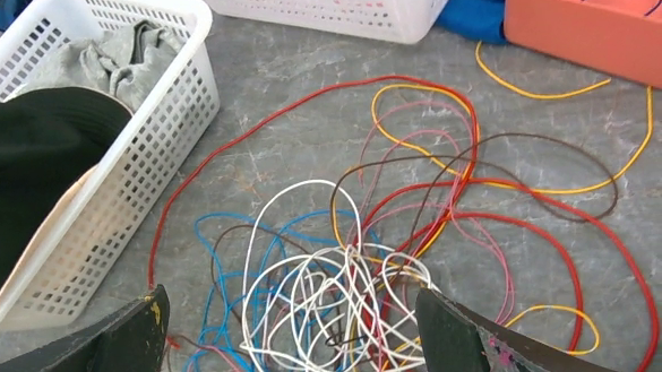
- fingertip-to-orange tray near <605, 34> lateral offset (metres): right by 0.224
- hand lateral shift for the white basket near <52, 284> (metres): left by 0.198
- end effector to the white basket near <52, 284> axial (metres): 0.126
